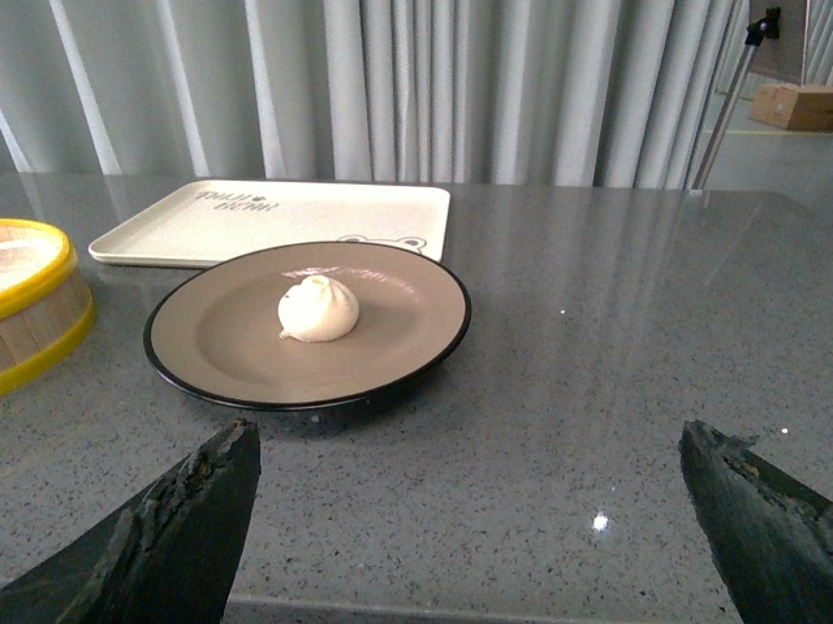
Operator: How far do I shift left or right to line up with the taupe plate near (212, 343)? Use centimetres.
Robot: 15.1 centimeters left
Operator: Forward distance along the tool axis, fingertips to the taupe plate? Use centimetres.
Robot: Approx. 22.6 centimeters
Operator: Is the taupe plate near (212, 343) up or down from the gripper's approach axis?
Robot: Down
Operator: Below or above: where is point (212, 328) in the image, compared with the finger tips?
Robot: Above
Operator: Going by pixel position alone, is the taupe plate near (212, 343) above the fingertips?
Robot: Yes
